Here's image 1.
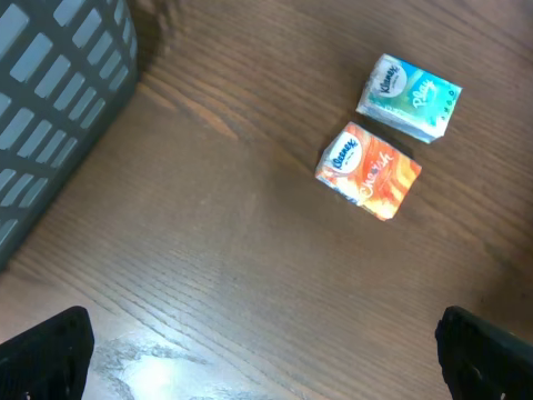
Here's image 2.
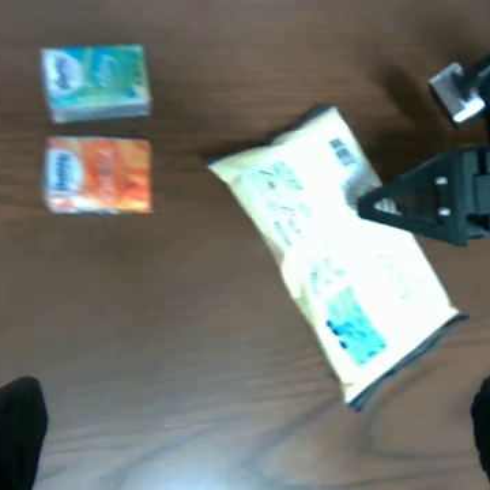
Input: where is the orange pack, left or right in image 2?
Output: left
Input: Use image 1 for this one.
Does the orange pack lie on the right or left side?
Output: right
